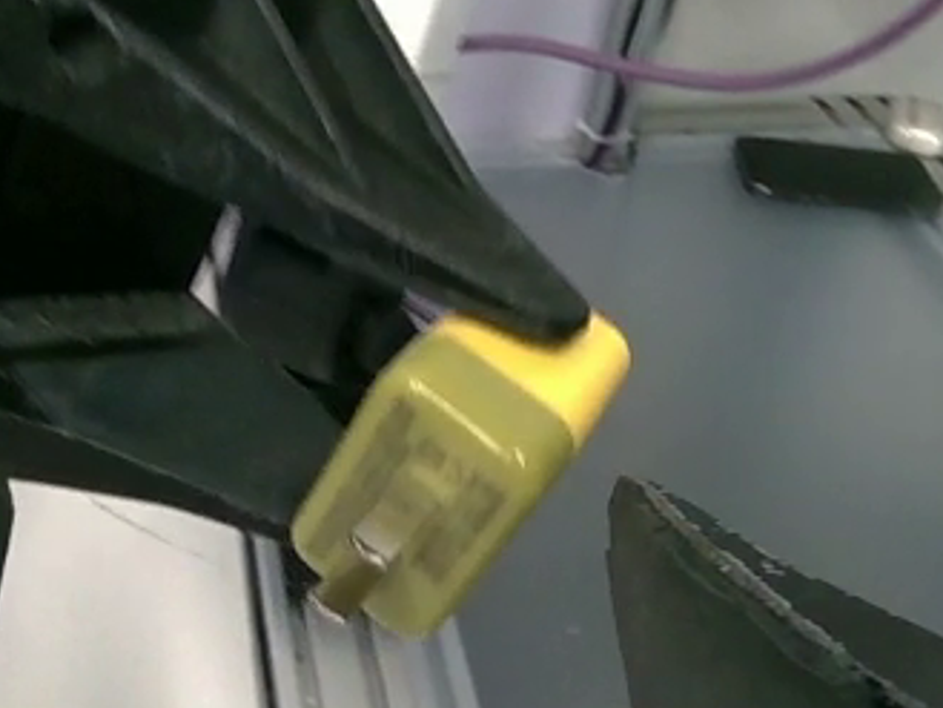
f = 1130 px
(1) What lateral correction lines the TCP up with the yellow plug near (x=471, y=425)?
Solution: I'd say 2.2 cm to the right.
